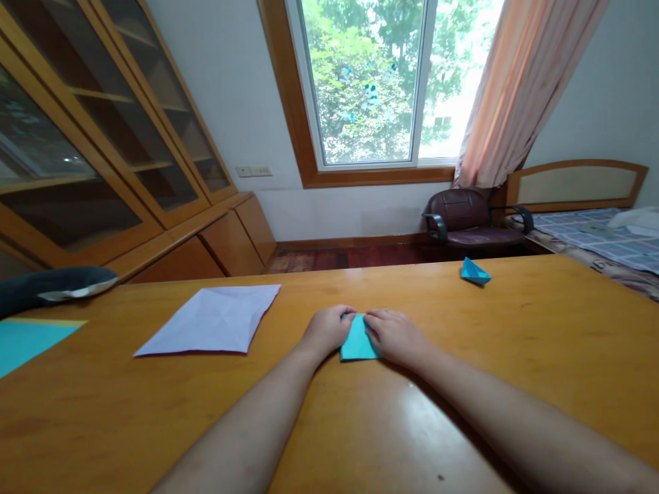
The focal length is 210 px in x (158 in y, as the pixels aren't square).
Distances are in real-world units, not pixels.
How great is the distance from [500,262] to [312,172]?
1.45m

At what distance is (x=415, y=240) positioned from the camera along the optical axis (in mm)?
1893

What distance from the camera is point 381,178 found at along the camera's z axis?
5.439 feet

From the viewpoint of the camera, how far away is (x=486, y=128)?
1.24m

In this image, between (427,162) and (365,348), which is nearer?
(365,348)

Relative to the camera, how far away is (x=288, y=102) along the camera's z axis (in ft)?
4.35

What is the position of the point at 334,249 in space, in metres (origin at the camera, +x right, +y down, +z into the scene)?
(0.060, 0.036, 1.975)

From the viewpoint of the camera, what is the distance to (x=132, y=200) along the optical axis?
950 millimetres

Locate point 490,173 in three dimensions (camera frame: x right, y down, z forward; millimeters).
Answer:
(1136, -694, 1365)

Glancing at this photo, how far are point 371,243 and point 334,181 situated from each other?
769 mm

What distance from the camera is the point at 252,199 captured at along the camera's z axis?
1.67 meters

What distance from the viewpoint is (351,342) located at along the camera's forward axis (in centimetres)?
38.3

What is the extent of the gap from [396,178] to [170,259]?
156.5 centimetres

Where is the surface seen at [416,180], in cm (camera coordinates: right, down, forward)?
(68.8, -70.6, 161.4)

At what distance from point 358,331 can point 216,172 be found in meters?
1.74

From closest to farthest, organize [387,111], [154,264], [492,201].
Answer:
[154,264] < [492,201] < [387,111]

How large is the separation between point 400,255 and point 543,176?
1.32m

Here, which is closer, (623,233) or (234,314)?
(234,314)

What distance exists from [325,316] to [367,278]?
213 mm

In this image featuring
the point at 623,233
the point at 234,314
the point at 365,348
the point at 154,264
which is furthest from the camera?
the point at 623,233

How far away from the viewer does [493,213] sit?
1.49 metres

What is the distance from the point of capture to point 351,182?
5.600 ft

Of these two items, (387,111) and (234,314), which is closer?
(234,314)
